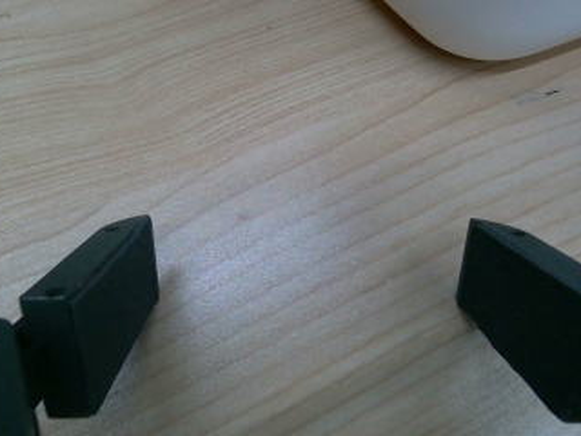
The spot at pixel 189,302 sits 102 mm from the camera.
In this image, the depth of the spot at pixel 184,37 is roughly 148 mm.
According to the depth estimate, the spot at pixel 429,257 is 112 mm from the camera.
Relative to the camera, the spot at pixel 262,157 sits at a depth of 125 mm.
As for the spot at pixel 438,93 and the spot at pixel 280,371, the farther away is the spot at pixel 438,93.
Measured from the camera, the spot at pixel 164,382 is 93 mm away.
